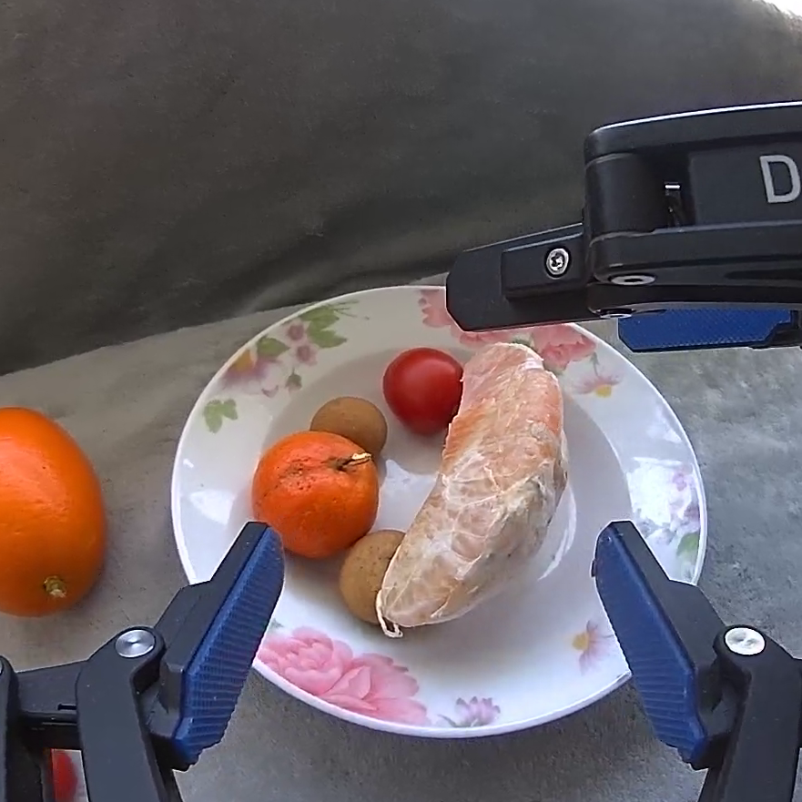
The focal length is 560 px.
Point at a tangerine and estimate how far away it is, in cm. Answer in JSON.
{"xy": [18, 512], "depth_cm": 12.2}
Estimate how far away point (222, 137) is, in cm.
21.8
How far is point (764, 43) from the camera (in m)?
0.29
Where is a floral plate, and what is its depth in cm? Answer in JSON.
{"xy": [533, 655], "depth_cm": 14.5}
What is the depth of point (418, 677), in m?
0.14
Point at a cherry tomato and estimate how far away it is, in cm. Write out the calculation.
Location: (422, 380)
Edges: (419, 434), (423, 348)
Span in the image = √((423 − 419)² + (434 − 348)²) = 86 px
True span ≈ 3.2 cm
Depth = focal length × true span ÷ span in the image = 560 × 3.2 ÷ 86 = 20.8 cm
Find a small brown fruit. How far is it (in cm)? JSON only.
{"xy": [361, 573], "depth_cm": 15.3}
